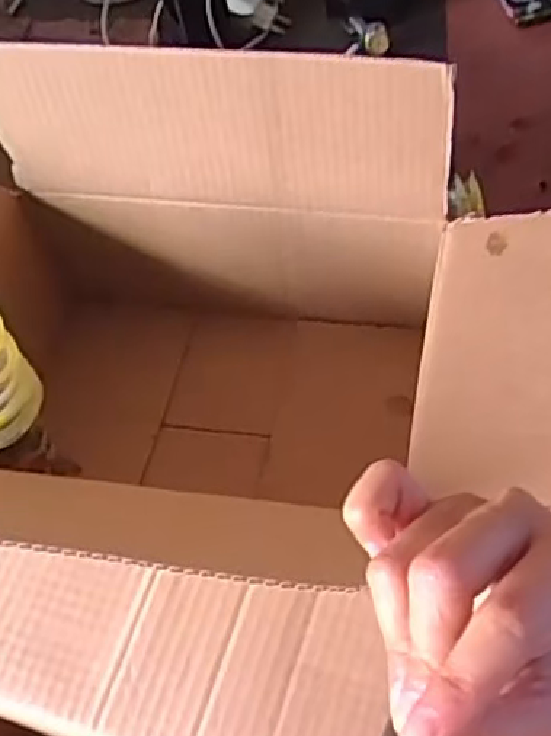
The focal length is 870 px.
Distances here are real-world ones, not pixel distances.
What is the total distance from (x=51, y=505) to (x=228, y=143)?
0.29 m

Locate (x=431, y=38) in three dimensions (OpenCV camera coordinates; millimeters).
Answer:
(170, -358, 965)

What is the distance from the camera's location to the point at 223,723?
0.44 metres

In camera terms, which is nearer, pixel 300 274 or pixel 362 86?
pixel 362 86

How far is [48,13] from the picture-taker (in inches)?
42.12

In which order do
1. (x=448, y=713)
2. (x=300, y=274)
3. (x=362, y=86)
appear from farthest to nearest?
(x=300, y=274) → (x=362, y=86) → (x=448, y=713)

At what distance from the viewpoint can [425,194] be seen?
61.5 cm

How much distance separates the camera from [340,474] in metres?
0.67

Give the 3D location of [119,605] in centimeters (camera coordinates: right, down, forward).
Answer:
(-8.6, 13.1, 47.9)

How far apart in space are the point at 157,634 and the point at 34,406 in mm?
185

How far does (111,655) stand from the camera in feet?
1.54

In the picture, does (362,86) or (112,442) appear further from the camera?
(112,442)

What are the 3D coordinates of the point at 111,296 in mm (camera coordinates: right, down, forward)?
(-139, -60, 760)

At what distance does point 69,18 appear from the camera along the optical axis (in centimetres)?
106.6

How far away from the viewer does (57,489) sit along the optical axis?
517mm

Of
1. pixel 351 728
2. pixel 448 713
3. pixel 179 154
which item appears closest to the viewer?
pixel 448 713

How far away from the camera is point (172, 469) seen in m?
0.69

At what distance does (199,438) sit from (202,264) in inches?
5.66

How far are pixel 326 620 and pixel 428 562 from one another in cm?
25.1

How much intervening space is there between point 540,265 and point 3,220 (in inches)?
16.20

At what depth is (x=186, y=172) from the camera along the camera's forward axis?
0.65 metres

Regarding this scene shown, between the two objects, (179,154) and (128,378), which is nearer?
(179,154)

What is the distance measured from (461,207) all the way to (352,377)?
0.17 meters
